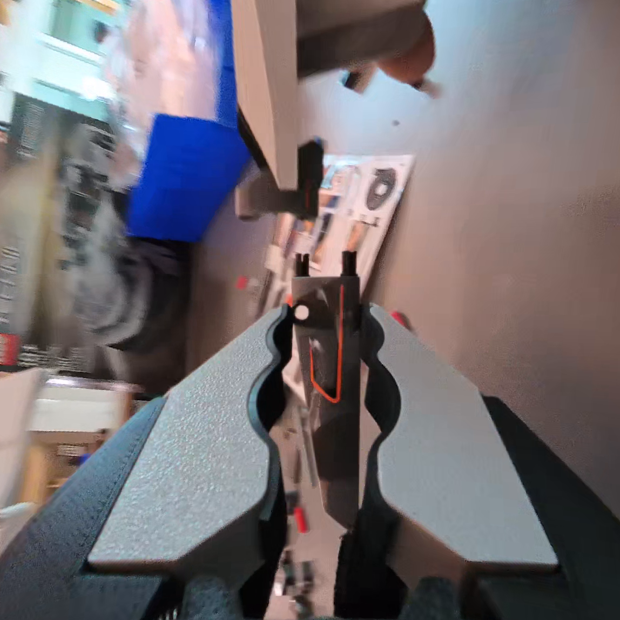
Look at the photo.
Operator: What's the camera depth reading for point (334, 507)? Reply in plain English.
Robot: Point (334, 507) sits 14.6 centimeters from the camera.
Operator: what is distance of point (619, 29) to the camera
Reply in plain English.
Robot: The z-distance from the camera to point (619, 29) is 14.0 centimeters.
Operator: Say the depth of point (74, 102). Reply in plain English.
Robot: The photo places point (74, 102) at a depth of 533.2 centimeters.
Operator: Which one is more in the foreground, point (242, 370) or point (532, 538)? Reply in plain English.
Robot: Comparing point (242, 370) and point (532, 538), the smaller distance from the camera belongs to point (532, 538).
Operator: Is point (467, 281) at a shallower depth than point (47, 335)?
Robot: yes
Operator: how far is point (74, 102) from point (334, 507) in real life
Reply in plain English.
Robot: Straight-line distance, point (334, 507) to point (74, 102): 628.1 centimeters.
